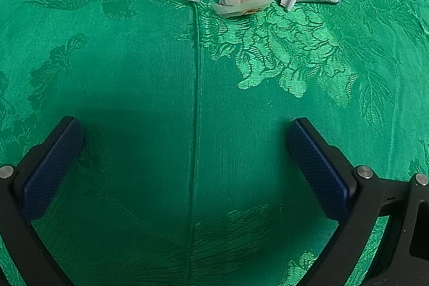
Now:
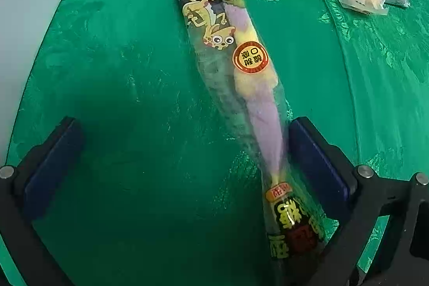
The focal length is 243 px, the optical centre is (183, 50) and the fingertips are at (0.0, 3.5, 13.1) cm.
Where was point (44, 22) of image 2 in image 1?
out of view
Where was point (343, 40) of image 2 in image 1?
[204, 57]
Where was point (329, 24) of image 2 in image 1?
[191, 40]
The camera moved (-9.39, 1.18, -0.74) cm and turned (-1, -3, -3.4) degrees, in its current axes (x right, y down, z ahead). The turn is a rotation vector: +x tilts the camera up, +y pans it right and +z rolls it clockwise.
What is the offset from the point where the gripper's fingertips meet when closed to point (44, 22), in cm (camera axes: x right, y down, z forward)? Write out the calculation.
Match in image 1: out of view, so can't triangulate
Depth by eye: about 15.0 cm
Right of the camera: about -9.8 cm
Down from the camera: about -2.0 cm
Offset = (right, down, depth) - fingertips = (-9.8, -2.0, 15.0) - (0.0, 3.5, 13.1) = (-9.8, -5.5, 1.9) cm
Between the fingers? no
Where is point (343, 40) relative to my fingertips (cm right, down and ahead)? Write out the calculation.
Match in image 1: (204, 57)
Lens distortion: too large to triangulate
Depth by eye: about 14.7 cm
Right of the camera: about 11.6 cm
Down from the camera: about -0.8 cm
Offset = (right, down, depth) - fingertips = (11.6, -0.8, 14.7) - (0.0, 3.5, 13.1) = (11.6, -4.3, 1.6) cm
Between the fingers? no
